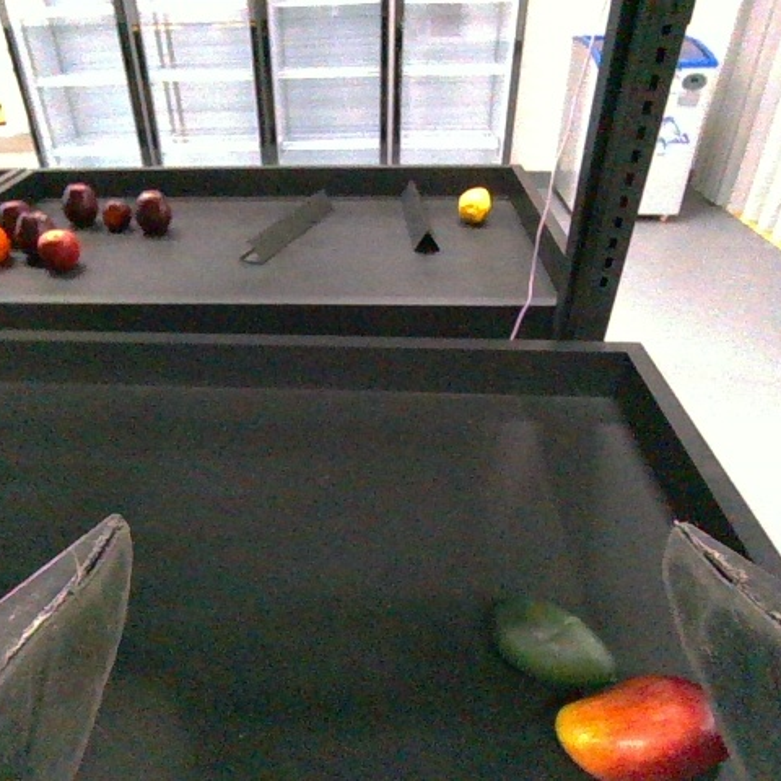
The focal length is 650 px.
[request] What's the forward offset of the red-orange oval fruit at (640, 726) from the fingertips along the tool axis?
[reply] approximately 0.187 m
[request] side-to-side offset of the red-orange oval fruit at (640, 726) from fingertips
[reply] right by 0.190 m
